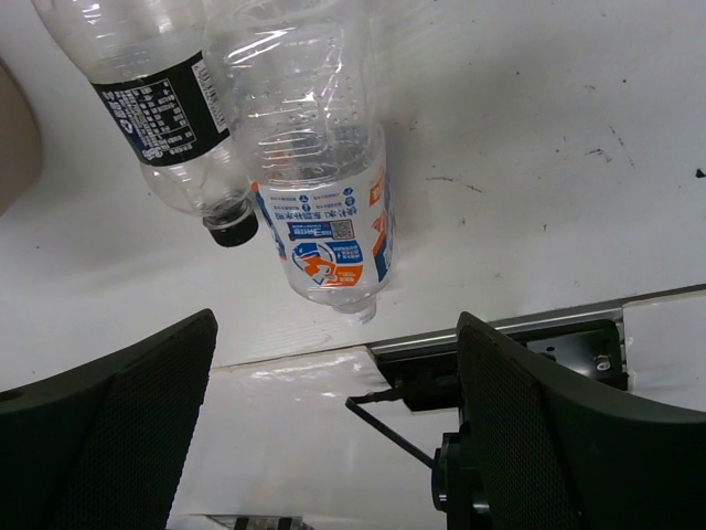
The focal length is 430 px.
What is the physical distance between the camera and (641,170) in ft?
0.780

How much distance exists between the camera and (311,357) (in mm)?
419

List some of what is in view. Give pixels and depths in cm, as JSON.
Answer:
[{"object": "dark-label bottle", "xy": [167, 101], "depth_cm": 18.7}]

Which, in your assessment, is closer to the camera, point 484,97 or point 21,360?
point 484,97

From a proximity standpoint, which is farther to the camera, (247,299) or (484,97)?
(247,299)

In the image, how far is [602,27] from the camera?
0.192 m

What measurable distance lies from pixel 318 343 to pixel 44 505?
1.101 ft

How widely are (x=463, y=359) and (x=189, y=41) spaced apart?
0.172m

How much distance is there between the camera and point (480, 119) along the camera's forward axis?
0.230 meters

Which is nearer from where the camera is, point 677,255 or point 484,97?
point 484,97

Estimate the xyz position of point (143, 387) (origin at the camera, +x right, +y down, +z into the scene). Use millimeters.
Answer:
(-48, 27, 99)

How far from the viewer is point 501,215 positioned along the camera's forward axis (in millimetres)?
272

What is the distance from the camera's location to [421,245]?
29.9 cm

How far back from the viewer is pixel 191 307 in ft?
1.280

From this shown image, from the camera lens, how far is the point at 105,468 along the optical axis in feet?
0.278

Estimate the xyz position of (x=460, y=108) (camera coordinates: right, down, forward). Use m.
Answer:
(0.057, -0.086, 0.227)

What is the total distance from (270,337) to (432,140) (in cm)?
24.6

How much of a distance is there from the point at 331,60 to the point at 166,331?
4.55 inches
